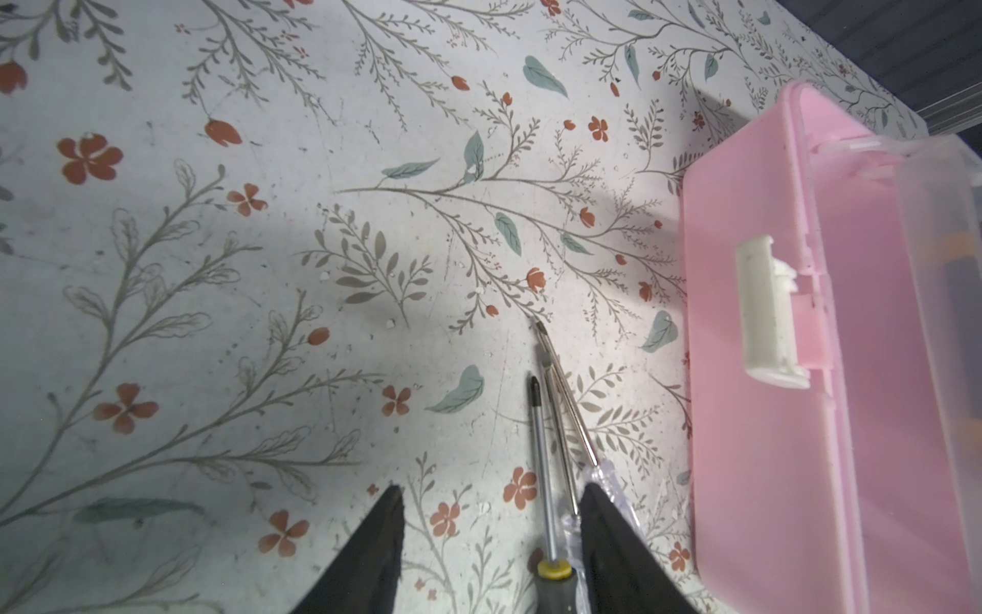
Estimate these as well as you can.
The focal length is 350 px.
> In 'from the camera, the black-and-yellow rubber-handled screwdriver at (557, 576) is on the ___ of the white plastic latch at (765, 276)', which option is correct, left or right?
left
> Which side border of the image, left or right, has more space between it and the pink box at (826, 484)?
left
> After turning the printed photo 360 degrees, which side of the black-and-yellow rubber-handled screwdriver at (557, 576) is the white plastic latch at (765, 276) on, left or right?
right
